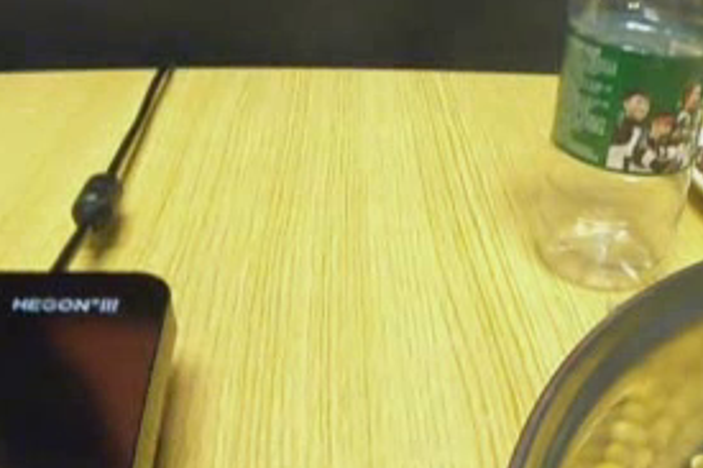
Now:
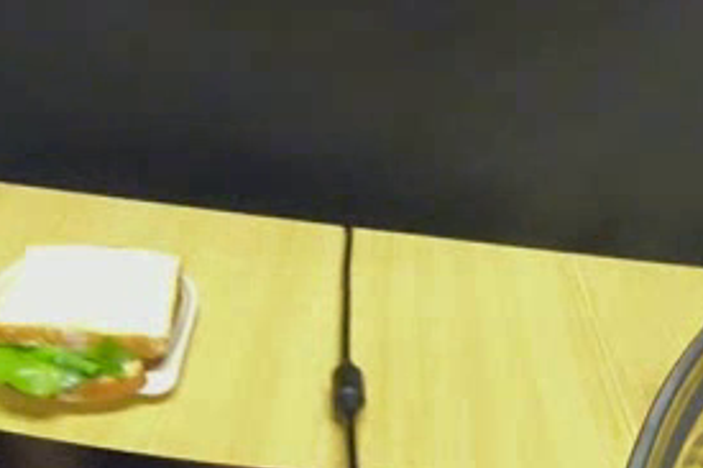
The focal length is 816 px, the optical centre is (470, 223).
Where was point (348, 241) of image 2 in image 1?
[163, 79]
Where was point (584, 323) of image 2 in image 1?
[435, 135]
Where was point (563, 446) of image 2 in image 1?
[387, 260]
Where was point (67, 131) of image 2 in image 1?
out of view
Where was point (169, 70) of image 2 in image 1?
out of view
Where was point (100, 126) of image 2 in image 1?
out of view
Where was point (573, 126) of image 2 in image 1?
out of view
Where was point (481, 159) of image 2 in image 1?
out of view
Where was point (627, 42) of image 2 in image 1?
out of view
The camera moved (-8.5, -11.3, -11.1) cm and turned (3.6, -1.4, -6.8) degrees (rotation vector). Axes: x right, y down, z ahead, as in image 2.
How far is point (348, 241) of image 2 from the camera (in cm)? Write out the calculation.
Match in image 1: (163, 79)
Lens distortion: too large to triangulate
Estimated depth ≈ 63.2 cm
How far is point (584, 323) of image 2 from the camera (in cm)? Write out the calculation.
Match in image 1: (435, 135)
Lens distortion: too large to triangulate
Estimated depth ≈ 58.8 cm
